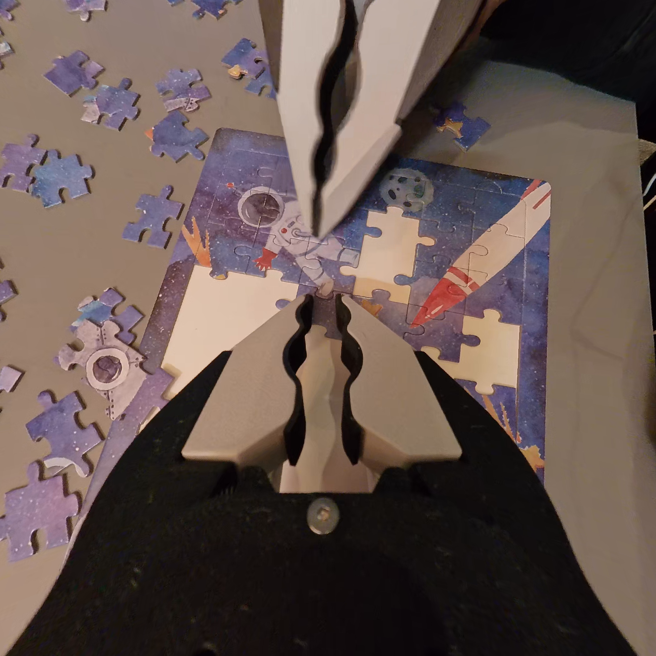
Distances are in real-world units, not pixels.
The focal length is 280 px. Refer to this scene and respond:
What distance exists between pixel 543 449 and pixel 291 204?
19.2cm

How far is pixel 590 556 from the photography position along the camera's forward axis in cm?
12.8

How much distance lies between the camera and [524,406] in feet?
0.469

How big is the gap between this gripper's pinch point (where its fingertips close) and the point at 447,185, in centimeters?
10.8

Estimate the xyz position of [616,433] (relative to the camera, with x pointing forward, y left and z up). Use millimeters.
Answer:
(140, -147, -54)

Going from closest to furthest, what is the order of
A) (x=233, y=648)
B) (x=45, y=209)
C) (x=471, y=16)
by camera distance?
(x=233, y=648) → (x=471, y=16) → (x=45, y=209)

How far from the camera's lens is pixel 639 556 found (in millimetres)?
128

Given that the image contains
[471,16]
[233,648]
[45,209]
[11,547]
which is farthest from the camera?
[45,209]

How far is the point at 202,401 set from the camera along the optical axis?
3.03 inches

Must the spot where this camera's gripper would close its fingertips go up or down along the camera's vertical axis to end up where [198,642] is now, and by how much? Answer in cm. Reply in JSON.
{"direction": "down", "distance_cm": 5.7}

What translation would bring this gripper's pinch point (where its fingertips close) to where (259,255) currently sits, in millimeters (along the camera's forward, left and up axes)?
(9, 40, 28)

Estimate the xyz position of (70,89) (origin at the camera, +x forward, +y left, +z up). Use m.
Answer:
(0.188, 0.175, 0.163)

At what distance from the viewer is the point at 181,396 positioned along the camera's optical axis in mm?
79

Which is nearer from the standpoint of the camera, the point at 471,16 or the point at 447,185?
the point at 471,16

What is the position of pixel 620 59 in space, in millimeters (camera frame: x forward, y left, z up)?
(171, -182, 167)

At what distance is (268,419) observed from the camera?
0.072 m

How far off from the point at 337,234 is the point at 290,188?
0.142 ft

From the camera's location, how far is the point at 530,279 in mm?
159

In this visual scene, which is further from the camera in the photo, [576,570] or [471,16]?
[471,16]

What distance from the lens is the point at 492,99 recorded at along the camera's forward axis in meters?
0.188

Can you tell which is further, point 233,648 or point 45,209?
point 45,209

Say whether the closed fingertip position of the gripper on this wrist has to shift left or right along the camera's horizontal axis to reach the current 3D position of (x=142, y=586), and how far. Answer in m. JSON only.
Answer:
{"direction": "left", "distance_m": 0.028}

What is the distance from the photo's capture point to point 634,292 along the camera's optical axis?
0.157m

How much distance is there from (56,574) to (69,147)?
24.1cm

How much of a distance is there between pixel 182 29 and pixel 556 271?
30.5 centimetres

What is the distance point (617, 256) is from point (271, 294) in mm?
205

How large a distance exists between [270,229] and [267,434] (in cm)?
13.1
